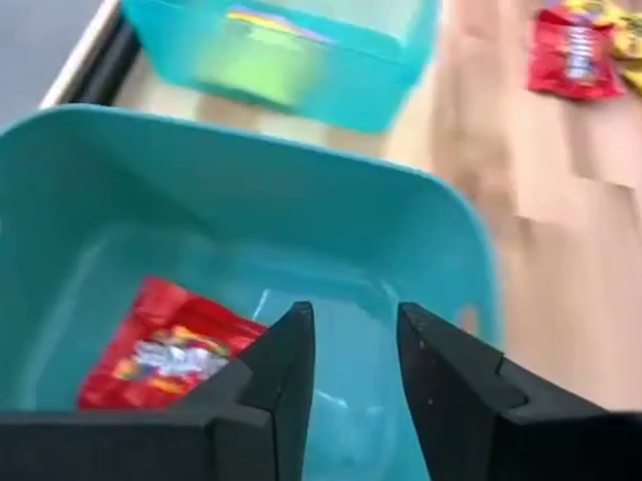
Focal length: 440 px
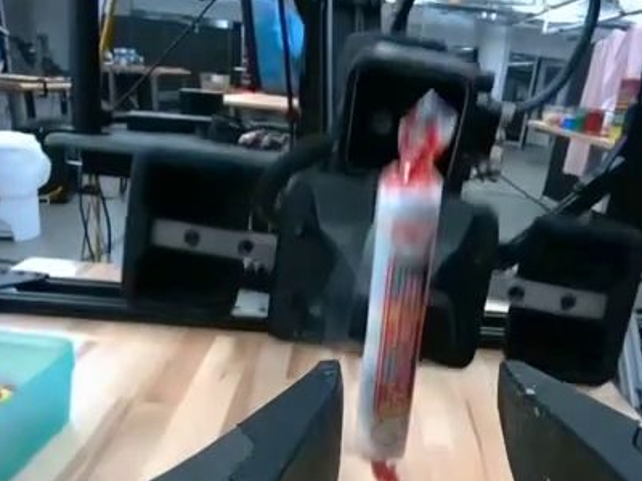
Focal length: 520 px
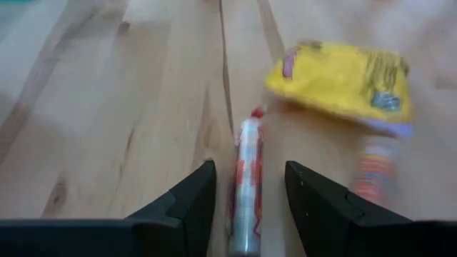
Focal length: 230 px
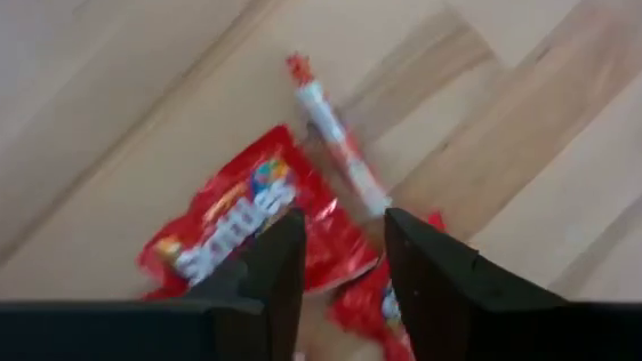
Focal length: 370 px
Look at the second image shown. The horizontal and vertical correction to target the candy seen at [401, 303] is 0.4 centimeters left and 1.5 centimeters up.
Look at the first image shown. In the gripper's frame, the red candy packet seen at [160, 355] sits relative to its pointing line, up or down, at 6.0 centimeters down.
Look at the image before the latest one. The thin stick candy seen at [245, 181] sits 1.3 centimeters from the gripper's fingertips.
